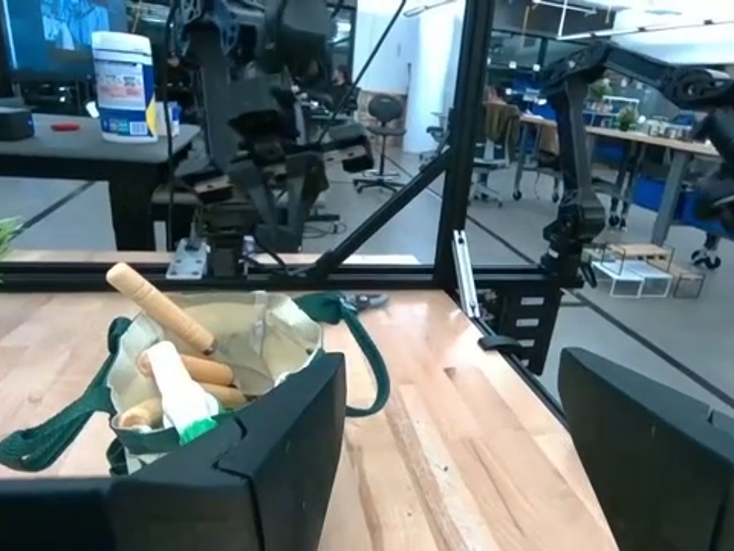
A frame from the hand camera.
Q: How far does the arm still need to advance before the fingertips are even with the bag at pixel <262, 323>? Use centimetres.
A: 26.1 centimetres
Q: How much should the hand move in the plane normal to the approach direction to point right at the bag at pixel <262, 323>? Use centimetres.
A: left 12.3 centimetres, then down 11.1 centimetres
